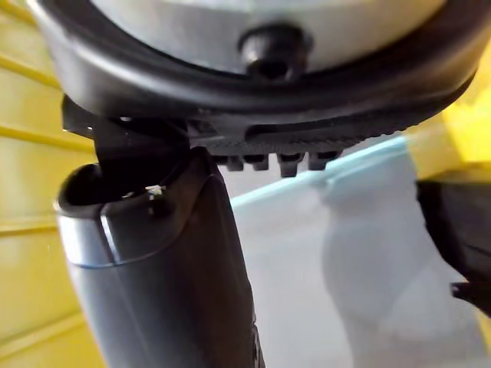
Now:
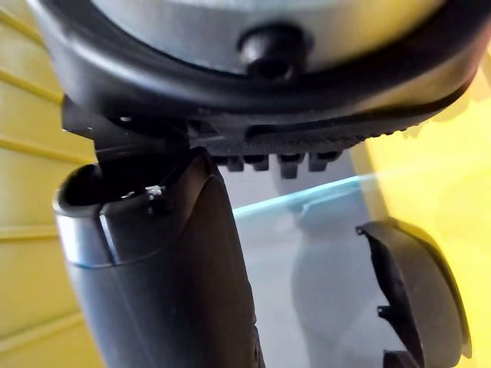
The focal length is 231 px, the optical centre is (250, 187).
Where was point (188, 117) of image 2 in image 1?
on the gripper
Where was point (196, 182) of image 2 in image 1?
on the gripper
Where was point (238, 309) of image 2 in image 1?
on the gripper
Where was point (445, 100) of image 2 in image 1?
on the gripper
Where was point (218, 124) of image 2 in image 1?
on the gripper
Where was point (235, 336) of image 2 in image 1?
on the gripper
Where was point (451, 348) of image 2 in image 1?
out of view
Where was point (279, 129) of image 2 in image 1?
on the gripper
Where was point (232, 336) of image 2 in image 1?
on the gripper
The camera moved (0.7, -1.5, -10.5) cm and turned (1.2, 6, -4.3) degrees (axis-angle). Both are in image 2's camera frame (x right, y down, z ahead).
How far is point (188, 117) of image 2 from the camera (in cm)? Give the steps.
In image 1: it moves with the camera, so can't triangulate
Depth by eye ≈ 6.3 cm
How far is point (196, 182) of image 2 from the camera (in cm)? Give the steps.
In image 1: it moves with the camera, so can't triangulate
Depth by eye ≈ 7.0 cm
